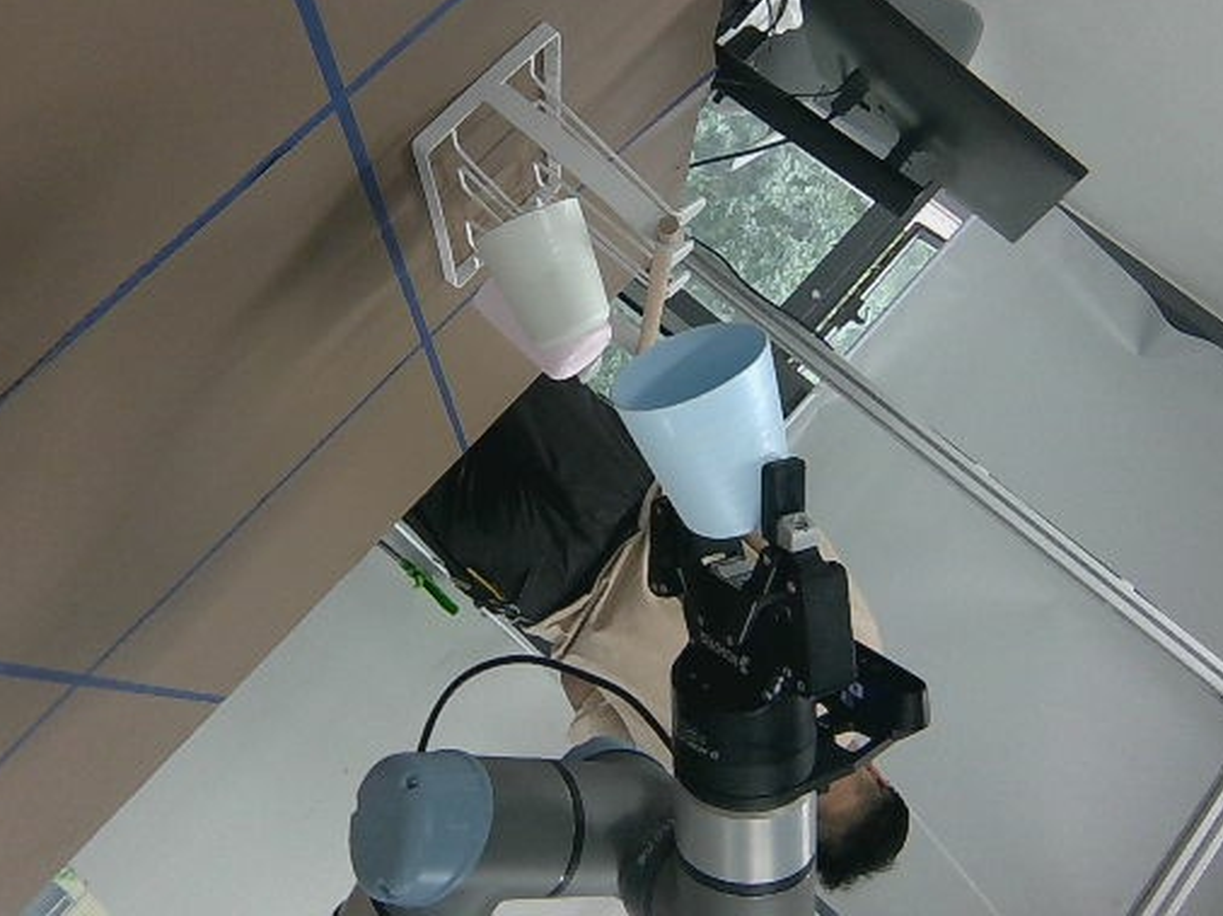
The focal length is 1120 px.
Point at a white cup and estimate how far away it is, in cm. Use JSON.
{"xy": [694, 402], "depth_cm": 52.3}
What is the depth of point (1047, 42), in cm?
255.2
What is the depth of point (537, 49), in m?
0.765
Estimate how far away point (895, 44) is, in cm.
100.6
